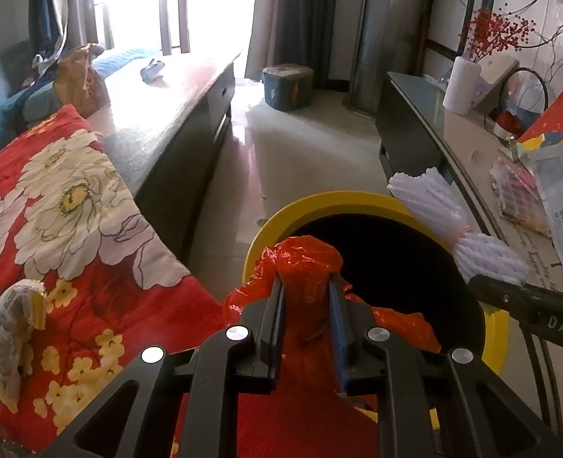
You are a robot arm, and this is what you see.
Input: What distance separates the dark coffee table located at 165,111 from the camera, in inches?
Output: 28.5
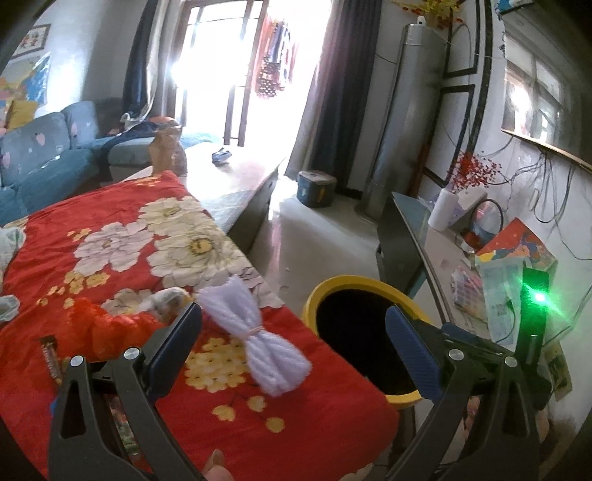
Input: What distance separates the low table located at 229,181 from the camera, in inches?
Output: 39.6
